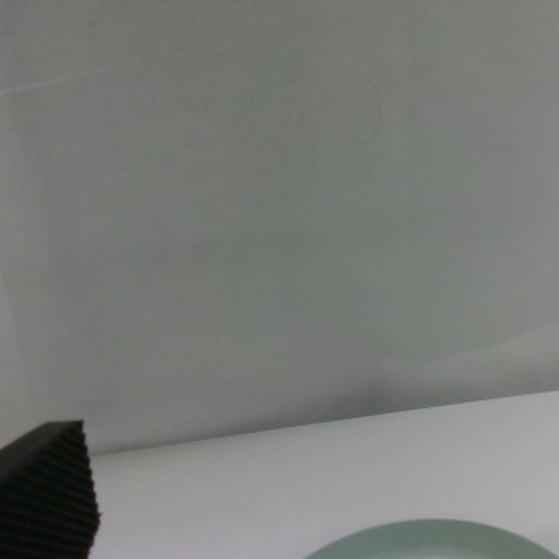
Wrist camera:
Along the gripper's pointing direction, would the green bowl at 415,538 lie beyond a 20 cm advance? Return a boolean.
True

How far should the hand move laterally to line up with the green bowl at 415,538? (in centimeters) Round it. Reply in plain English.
The sideways correction needed to align the end effector with the green bowl at 415,538 is 3 cm to the right.

